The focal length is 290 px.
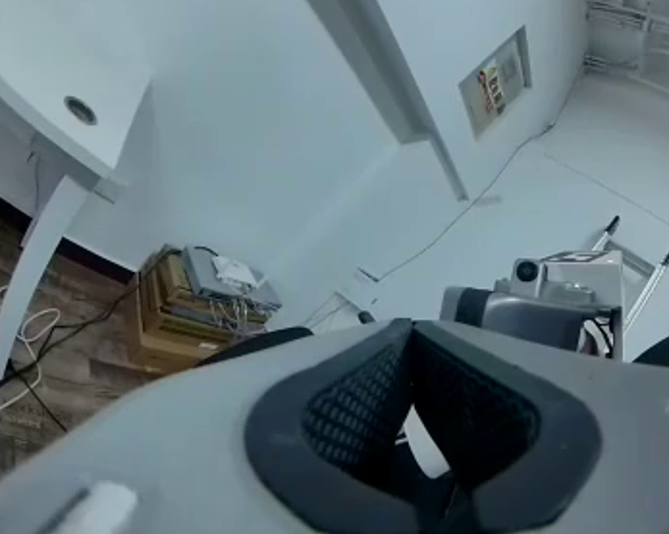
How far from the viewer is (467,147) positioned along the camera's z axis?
1351 mm

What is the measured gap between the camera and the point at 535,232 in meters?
1.49

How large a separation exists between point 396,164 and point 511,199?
0.87 m

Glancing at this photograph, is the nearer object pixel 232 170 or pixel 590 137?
pixel 232 170

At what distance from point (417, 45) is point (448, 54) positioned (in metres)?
0.18

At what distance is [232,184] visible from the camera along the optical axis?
1.11 meters

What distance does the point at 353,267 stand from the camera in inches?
69.00

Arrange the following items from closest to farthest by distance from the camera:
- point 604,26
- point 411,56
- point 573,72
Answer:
point 411,56 → point 604,26 → point 573,72

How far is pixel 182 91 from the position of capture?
798 mm

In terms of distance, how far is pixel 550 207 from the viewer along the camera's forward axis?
4.815 feet

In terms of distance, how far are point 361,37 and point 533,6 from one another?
3.293ft

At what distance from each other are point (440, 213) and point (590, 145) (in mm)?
1197

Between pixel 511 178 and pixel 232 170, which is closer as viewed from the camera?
pixel 232 170

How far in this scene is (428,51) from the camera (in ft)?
2.84

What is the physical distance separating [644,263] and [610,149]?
86.7 cm

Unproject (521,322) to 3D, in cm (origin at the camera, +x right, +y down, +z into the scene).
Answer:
(8.3, 3.0, 12.1)

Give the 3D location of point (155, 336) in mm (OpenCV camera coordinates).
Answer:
(-638, 269, 1051)

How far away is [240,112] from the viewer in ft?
3.03

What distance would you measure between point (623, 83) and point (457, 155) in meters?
1.67

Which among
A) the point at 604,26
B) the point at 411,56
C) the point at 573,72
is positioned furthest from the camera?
the point at 573,72

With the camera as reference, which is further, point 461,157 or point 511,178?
point 511,178

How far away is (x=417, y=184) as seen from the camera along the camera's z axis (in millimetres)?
1517

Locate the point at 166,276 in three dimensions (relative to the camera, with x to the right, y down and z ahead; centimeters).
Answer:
(-59.5, 5.6, 104.6)
